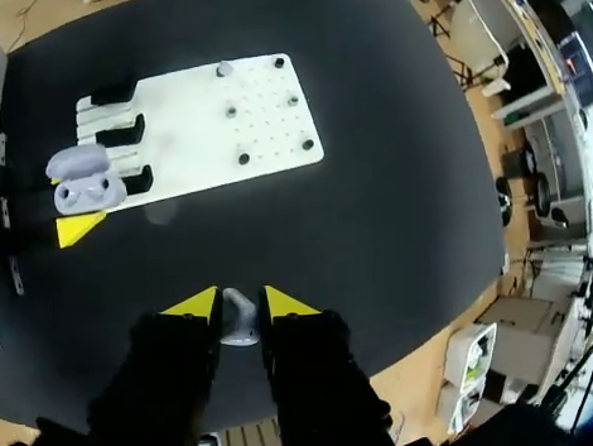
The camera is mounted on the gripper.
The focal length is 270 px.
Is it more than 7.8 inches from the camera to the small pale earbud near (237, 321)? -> No
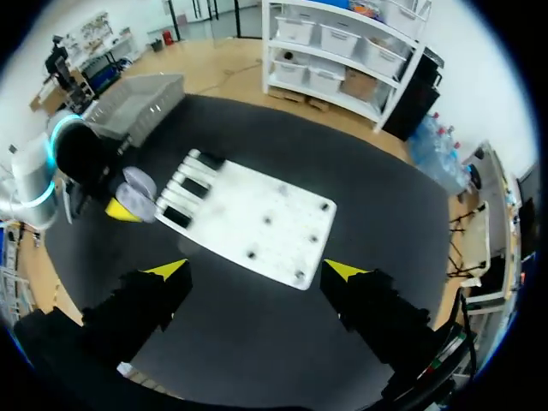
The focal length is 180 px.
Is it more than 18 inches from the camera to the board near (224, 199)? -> No
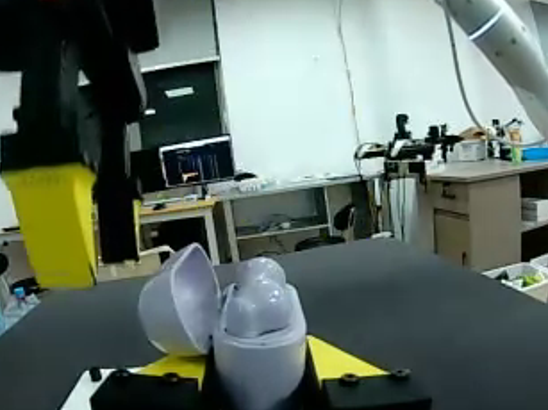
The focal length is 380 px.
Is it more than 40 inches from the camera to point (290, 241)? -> Yes
